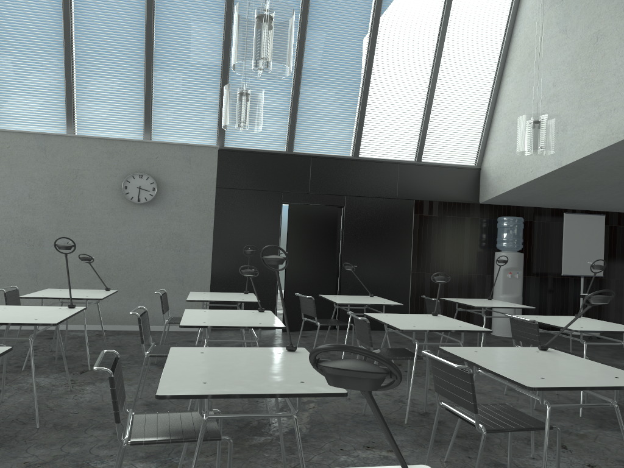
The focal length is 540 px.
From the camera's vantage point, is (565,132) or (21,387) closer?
(21,387)

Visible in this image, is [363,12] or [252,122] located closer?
[252,122]

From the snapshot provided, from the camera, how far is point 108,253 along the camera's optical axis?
7082mm

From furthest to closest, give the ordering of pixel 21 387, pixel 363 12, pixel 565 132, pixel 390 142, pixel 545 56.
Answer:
pixel 390 142
pixel 363 12
pixel 545 56
pixel 565 132
pixel 21 387

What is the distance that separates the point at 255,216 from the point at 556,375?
563 centimetres

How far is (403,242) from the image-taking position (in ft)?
26.6

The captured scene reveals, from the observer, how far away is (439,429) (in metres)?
3.68

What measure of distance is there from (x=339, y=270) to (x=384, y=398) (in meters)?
3.67

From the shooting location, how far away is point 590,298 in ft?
8.82

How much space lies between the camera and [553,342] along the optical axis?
765 cm

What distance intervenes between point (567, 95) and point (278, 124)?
12.2 ft

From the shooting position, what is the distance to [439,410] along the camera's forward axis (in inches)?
110

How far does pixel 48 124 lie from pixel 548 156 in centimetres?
649

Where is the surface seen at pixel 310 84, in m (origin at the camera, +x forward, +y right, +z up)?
(7.58, -0.02, 2.10)

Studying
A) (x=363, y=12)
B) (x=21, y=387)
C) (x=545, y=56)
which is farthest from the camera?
(x=363, y=12)

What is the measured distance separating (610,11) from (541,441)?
4800 mm

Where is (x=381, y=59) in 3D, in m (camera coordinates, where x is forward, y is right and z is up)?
(7.67, 0.99, 2.48)

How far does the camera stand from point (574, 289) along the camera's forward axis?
28.4ft

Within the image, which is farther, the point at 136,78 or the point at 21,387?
the point at 136,78

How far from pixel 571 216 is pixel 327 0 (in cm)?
482

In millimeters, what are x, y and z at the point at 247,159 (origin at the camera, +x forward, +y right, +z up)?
(7683, -923, 1053)

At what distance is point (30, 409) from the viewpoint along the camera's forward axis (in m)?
3.74

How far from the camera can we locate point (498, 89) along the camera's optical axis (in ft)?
26.4
